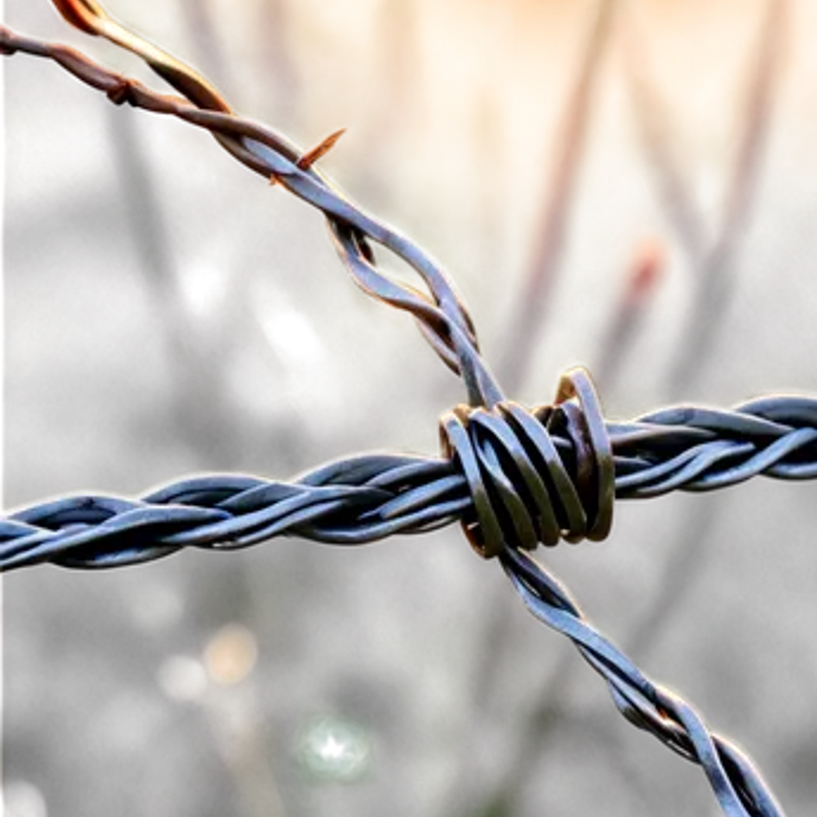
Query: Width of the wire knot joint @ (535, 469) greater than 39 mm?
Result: No
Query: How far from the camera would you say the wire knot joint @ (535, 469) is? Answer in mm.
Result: 197 mm
